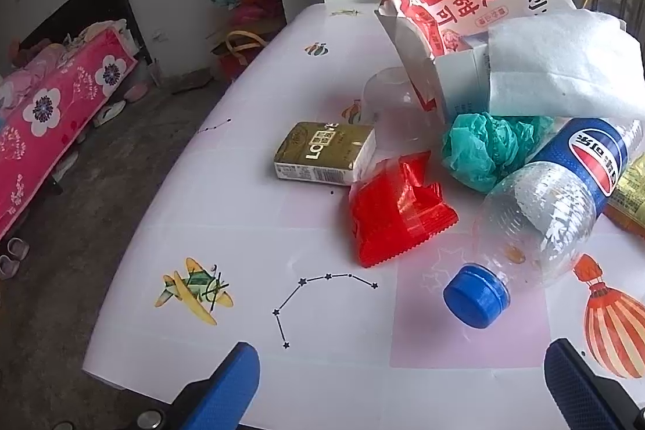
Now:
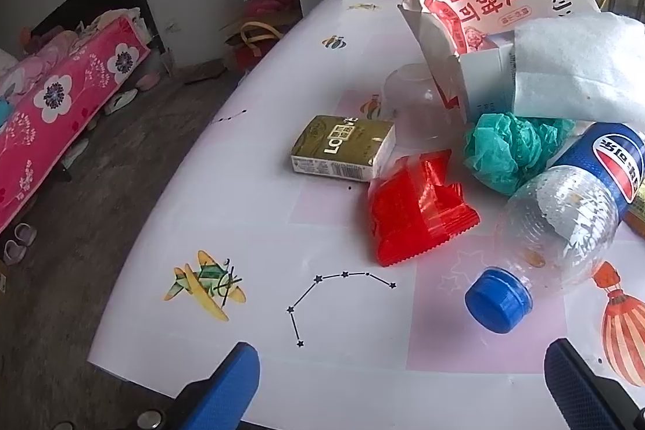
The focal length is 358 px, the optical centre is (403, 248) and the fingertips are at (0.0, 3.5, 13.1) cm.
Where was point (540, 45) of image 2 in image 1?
[514, 44]
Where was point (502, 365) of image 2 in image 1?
[485, 360]
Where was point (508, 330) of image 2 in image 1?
[486, 325]
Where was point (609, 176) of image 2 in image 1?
[585, 171]
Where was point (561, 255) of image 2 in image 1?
[539, 250]
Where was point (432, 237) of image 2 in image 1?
[411, 237]
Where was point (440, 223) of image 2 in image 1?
[419, 222]
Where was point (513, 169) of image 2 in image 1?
[491, 167]
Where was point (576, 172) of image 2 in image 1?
[552, 167]
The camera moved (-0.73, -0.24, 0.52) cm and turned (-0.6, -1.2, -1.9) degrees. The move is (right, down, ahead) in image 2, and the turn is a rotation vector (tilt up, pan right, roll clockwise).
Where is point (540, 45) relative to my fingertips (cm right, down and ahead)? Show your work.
Match in image 1: (514, 44)
Lens distortion: too large to triangulate
Estimated depth ~ 21.0 cm
Right of the camera ~ 9.8 cm
Down from the camera ~ -14.4 cm
From the fingertips = (right, down, depth) - fingertips = (9.8, -14.4, 21.0) - (0.0, 3.5, 13.1) = (9.8, -17.9, 7.9) cm
Between the fingers? no
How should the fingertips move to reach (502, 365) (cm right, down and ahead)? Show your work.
Match in image 1: (485, 360)
Lens distortion: too large to triangulate
Estimated depth ~ 19.3 cm
Right of the camera ~ 5.8 cm
Down from the camera ~ 6.8 cm
From the fingertips = (right, down, depth) - fingertips = (5.8, 6.8, 19.3) - (0.0, 3.5, 13.1) = (5.8, 3.3, 6.2) cm
Between the fingers? no
